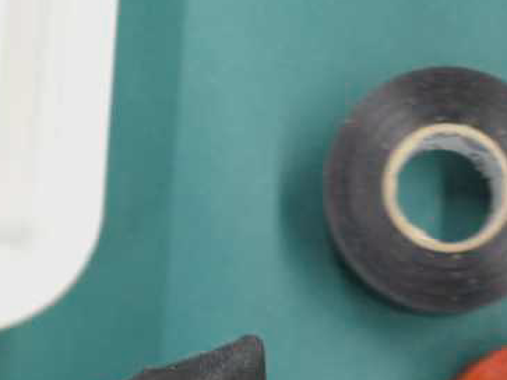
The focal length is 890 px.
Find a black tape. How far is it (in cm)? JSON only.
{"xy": [425, 280], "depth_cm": 24.5}
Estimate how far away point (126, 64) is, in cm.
25.8
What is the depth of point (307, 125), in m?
0.26
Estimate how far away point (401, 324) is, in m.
0.26
